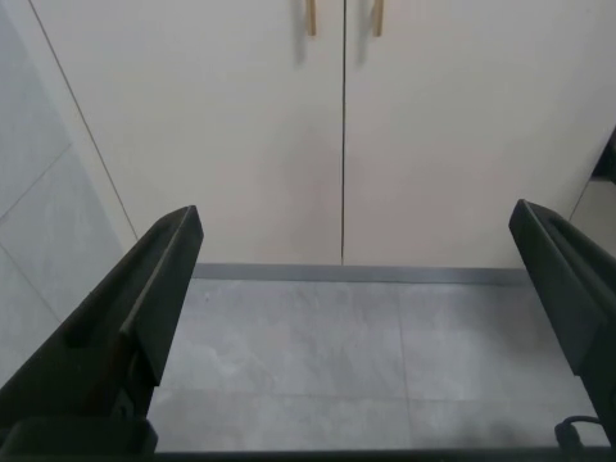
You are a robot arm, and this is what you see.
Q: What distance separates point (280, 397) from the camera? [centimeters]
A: 81.1cm
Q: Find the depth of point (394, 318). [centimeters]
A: 92.6cm
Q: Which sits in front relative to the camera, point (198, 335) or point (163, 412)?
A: point (163, 412)
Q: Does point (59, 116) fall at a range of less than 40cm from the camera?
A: no
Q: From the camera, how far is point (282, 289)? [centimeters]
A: 100.2cm
